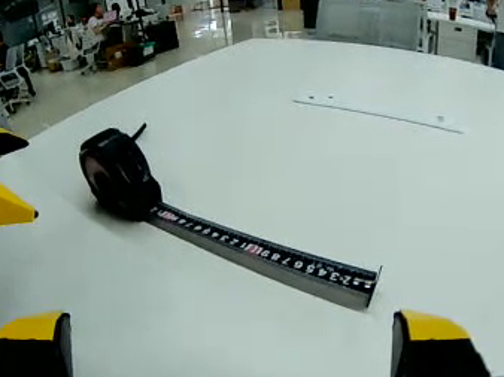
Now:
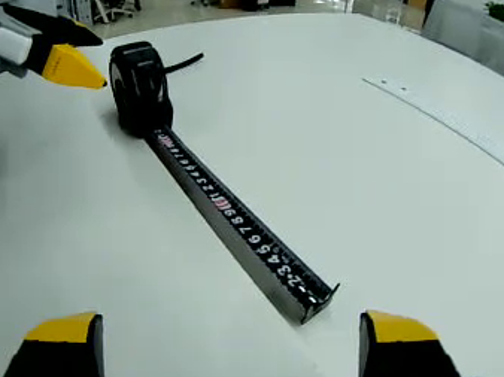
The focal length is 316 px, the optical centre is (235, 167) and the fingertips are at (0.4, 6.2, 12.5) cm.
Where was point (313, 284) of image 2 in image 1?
[361, 275]
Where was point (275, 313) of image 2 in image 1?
[344, 310]
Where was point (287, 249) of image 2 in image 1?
[327, 261]
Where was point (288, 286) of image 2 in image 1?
[345, 285]
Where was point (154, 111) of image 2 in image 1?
[144, 191]
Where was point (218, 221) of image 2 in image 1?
[262, 266]
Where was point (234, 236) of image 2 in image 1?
[283, 270]
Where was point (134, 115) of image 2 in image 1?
[128, 202]
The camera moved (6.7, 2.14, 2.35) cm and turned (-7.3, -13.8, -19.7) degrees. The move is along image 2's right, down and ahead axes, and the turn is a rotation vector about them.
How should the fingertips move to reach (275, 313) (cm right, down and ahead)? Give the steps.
Match in image 1: (344, 310)
Lens distortion: significant, but it mostly cancels in the depth
With the camera's turn undone = (344, 310) rotated by (7.3, 13.8, 19.7) degrees = (375, 318)
Shift in x = 375 − 275 = 100 px
Pixels from centre = 375 − 235 = 140 px
Depth = (focal length × move right − pixels from centre × move ahead) ÷ shift = (316 × 6.7 − 140 × 2.35) ÷ 100 = (2117.2 − 329) ÷ 100 = 1788.2 ÷ 100 = 17.9 cm
Right of the camera ≈ 2.4 cm
Down from the camera ≈ 9.0 cm
From the fingertips = (right, down, depth) − fingertips = (2.4, 9.0, 17.9) − (0.4, 6.2, 12.5) = (2.0, 2.8, 5.4) cm
Would the fingertips close on that exact spot? no
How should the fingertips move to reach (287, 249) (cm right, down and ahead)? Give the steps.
Match in image 1: (327, 261)
Lens distortion: small
With the camera's turn undone = (327, 261) rotated by (7.3, 13.8, 19.7) degrees = (377, 266)
Shift in x = 377 − 287 = 90 px
Pixels from centre = 377 − 235 = 142 px
Depth = (focal length × move right − pixels from centre × move ahead) ÷ shift = (316 × 6.7 − 142 × 2.35) ÷ 90 = (2117.2 − 333.7) ÷ 90 = 1783.5 ÷ 90 = 19.8 cm
Right of the camera = (x − centre x) × depth ÷ focal length = (287 − 235) × 19.8 ÷ 316 = 3.3 cm
Down from the camera = (y − centre y) × depth ÷ focal length = (249 − 167) × 19.8 ÷ 316 = 5.1 cm
From the fingertips = (right, down, depth) − fingertips = (3.3, 5.1, 19.8) − (0.4, 6.2, 12.5) = (2.9, -1.1, 7.3) cm
Would the fingertips close on that exact spot? no
